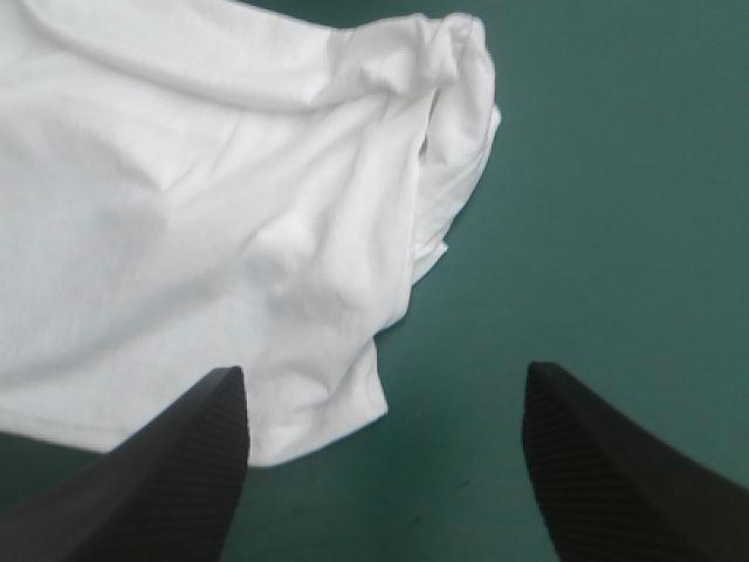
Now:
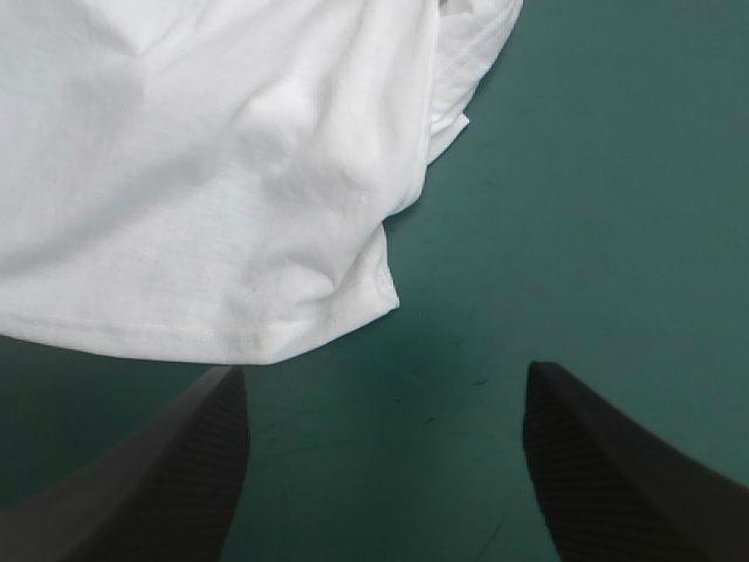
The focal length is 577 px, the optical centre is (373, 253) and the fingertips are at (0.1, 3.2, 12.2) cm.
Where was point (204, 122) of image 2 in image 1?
[217, 249]
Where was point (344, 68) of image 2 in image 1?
[339, 206]
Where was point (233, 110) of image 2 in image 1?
[243, 239]
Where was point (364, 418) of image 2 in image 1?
[356, 518]
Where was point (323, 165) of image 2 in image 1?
[320, 287]
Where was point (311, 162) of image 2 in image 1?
[310, 284]
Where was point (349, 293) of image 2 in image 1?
[343, 400]
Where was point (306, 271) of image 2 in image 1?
[304, 379]
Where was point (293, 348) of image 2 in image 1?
[291, 451]
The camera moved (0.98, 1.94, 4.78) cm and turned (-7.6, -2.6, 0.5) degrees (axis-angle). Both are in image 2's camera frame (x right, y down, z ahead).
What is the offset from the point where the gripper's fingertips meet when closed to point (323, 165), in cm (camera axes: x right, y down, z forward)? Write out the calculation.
Match in image 1: (320, 287)
Lens distortion: small
Without the rotation = (320, 287) rotated by (7.6, 2.6, -0.5) degrees = (346, 211)
Disparity in y = 211 - 165 = 46 px
Pixels from centre = 211 - 253 = -42 px
Depth = (focal length · move down - pixels from centre · move ahead) / disparity = (577 · 1.94 - (-42) · 4.78) / 46 = (1119.38 - (-200.76)) / 46 = 1320.14 / 46 = 28.7 cm
Right of the camera = (x - centre x) · depth / focal length = (323 - 373) · 28.7 / 577 = -2.5 cm
Down from the camera = (y - centre y) · depth / focal length = (165 - 253) · 28.7 / 577 = -4.4 cm
Offset = (right, down, depth) - fingertips = (-2.5, -4.4, 28.7) - (0.1, 3.2, 12.2) = (-2.6, -7.6, 16.5) cm
Between the fingers? no
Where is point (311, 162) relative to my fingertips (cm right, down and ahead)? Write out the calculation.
Match in image 1: (310, 284)
Lens distortion: small
Without the rotation = (310, 284) rotated by (7.6, 2.6, -0.5) degrees = (336, 208)
Disparity in y = 208 - 162 = 46 px
Pixels from centre = 208 - 253 = -45 px
Depth = (focal length · move down - pixels from centre · move ahead) / disparity = (577 · 1.94 - (-45) · 4.78) / 46 = (1119.38 - (-215.1)) / 46 = 1334.48 / 46 = 29.0 cm
Right of the camera = (x - centre x) · depth / focal length = (311 - 373) · 29.0 / 577 = -3.1 cm
Down from the camera = (y - centre y) · depth / focal length = (162 - 253) · 29.0 / 577 = -4.6 cm
Offset = (right, down, depth) - fingertips = (-3.1, -4.6, 29.0) - (0.1, 3.2, 12.2) = (-3.2, -7.8, 16.8) cm
Between the fingers? no
